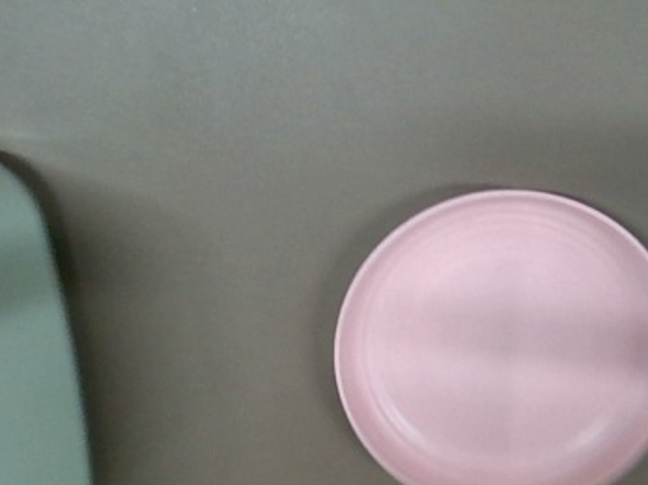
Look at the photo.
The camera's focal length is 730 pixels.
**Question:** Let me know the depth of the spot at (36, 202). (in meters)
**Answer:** About 0.444 m from the camera.

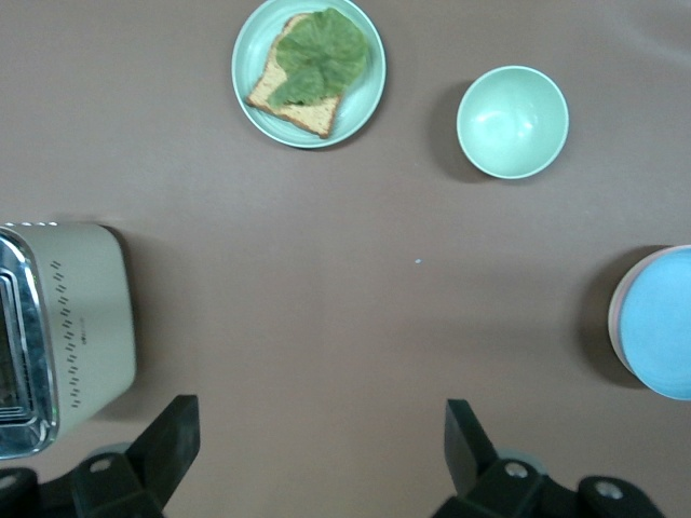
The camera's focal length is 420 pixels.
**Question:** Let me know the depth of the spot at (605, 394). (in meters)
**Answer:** About 0.588 m from the camera.

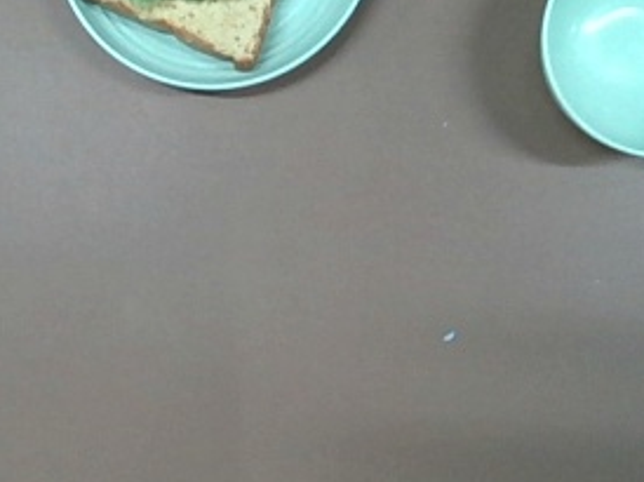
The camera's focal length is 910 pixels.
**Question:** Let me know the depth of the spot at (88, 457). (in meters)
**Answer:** About 0.575 m from the camera.

